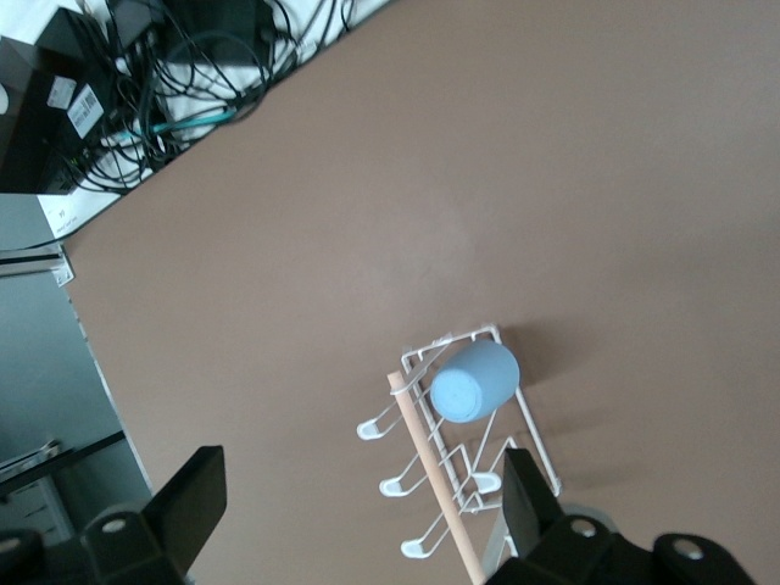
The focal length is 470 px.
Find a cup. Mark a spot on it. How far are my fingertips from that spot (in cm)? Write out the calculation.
Where the fingertips would meet: pixel (364, 476), depth ≈ 16.4 cm
Cup: pixel (473, 383), depth ≈ 44.3 cm
Forward = object depth - fingertip depth = 44.3 - 16.4 = 27.9 cm
Right of the fingertips ≈ 8.5 cm
Down from the fingertips ≈ 1.8 cm
Total distance = √(forward² + right² + down²) = √(27.9² + 8.5² + 1.8²) = 29.2 cm
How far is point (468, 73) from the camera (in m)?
0.551
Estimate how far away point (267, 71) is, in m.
0.645
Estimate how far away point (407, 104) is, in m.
0.585
